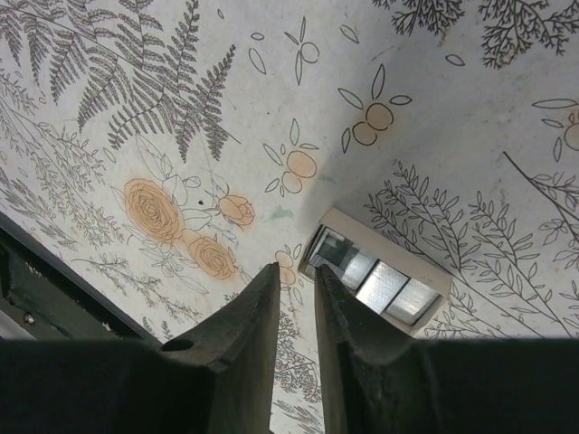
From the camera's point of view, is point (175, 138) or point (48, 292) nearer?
point (175, 138)

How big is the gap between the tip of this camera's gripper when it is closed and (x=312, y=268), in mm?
13

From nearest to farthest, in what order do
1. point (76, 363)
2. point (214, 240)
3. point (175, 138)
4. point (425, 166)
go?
point (76, 363) < point (425, 166) < point (175, 138) < point (214, 240)

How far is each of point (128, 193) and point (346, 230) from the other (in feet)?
0.415

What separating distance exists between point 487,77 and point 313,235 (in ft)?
0.262

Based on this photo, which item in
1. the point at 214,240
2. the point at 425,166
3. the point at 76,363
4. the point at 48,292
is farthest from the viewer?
the point at 48,292

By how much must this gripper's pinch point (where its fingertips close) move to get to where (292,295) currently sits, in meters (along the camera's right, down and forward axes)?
(-0.001, 0.019, 0.046)

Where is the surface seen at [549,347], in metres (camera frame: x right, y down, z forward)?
(0.022, 0.011, 0.032)

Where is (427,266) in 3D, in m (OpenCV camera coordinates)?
(0.052, 0.019, 0.147)

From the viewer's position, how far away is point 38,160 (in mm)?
237

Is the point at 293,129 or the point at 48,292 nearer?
the point at 293,129

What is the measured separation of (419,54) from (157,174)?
133 mm

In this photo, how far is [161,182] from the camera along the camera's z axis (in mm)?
197

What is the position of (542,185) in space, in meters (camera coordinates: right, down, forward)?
(0.078, -0.010, 0.118)

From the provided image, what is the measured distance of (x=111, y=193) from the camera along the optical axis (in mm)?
220

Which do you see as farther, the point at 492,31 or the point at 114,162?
the point at 114,162

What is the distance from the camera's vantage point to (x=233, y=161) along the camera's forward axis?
169 mm

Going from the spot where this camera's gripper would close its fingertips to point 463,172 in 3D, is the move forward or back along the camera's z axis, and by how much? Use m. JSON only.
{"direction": "back", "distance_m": 0.022}

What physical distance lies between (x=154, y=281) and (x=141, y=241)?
1.21 inches

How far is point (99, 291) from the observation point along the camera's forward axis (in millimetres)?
287

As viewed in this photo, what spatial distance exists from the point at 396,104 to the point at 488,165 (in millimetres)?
35

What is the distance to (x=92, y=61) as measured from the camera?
17.7 cm

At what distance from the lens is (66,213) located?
0.253 meters

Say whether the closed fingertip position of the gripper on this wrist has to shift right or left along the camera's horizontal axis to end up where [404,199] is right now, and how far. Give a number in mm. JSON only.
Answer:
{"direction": "right", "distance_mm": 39}

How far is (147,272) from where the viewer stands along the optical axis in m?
0.245

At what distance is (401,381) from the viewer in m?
0.038

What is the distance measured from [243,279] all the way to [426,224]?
10.2 centimetres
